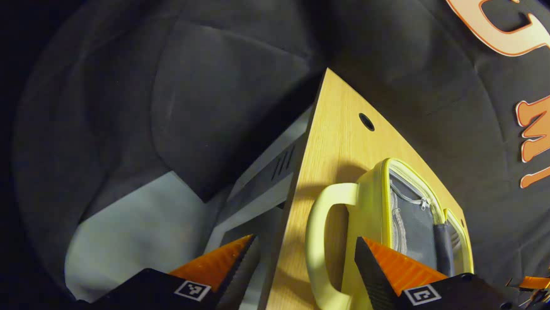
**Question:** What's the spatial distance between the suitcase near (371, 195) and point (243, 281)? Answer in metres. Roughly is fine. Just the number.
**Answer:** 0.15

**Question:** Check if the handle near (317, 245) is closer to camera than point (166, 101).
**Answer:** Yes.

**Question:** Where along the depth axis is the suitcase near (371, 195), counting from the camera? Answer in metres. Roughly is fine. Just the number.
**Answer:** 0.18

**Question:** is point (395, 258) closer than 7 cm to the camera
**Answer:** No.

